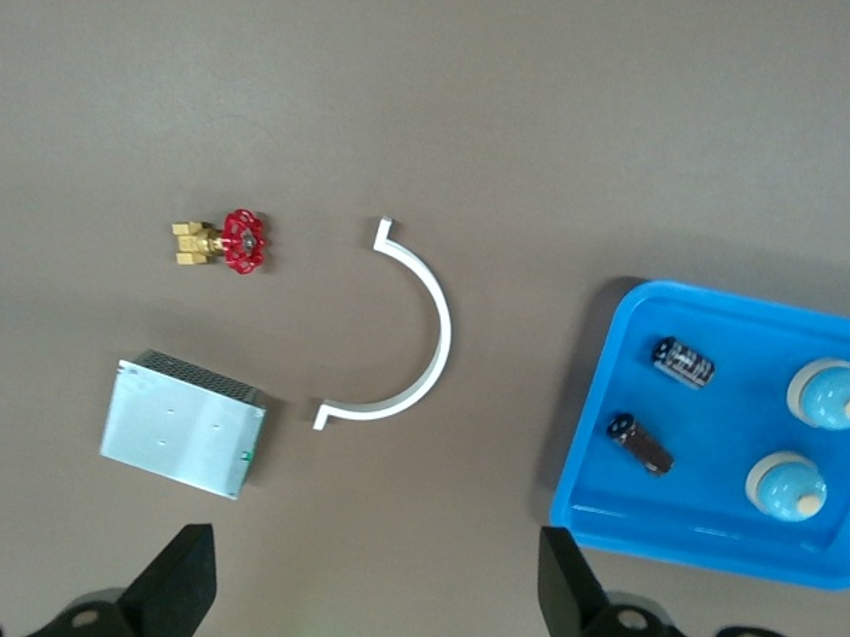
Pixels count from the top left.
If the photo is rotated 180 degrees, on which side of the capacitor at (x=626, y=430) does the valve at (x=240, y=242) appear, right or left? right
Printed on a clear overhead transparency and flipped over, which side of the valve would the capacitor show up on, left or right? left
